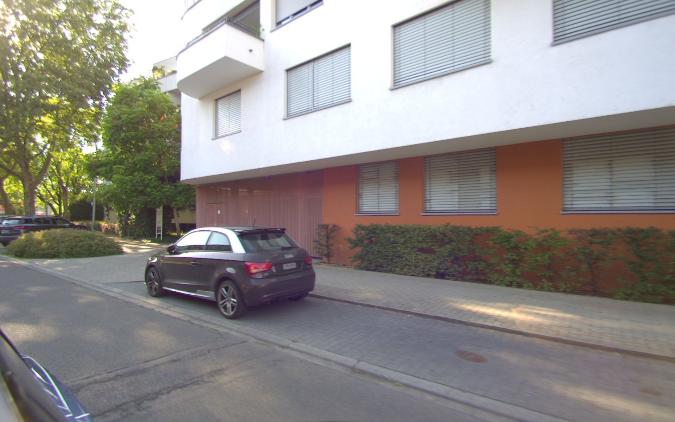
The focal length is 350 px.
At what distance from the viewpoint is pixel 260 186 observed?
14.2m

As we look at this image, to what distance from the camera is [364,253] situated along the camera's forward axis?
34.2 ft

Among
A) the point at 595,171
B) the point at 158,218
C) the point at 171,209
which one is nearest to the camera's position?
the point at 595,171

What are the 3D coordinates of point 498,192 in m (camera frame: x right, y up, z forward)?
(3.94, 0.40, 8.32)

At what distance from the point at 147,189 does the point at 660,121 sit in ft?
64.1

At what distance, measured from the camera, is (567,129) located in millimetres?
6824

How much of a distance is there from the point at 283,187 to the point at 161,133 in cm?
960

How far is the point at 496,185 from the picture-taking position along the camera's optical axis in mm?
8403

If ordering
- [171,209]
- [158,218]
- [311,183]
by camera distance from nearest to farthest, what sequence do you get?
[311,183]
[158,218]
[171,209]

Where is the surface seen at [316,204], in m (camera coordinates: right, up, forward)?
(-0.55, 0.17, 12.16)

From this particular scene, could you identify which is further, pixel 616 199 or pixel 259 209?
pixel 259 209

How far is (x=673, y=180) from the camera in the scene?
6442mm

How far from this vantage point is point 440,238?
840cm

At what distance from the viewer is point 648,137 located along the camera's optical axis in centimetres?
668

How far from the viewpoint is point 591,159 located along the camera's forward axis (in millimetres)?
7243

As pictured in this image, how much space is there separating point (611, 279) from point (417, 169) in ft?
15.9

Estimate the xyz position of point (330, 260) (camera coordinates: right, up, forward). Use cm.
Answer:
(-6, -157, 1133)

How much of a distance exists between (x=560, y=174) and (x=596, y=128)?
1.11 metres

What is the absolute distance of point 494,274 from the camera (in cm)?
813

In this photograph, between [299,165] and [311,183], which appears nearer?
[299,165]

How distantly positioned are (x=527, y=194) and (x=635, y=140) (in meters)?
2.06

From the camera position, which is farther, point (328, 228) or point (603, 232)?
point (328, 228)

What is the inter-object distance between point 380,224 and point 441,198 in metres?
1.79
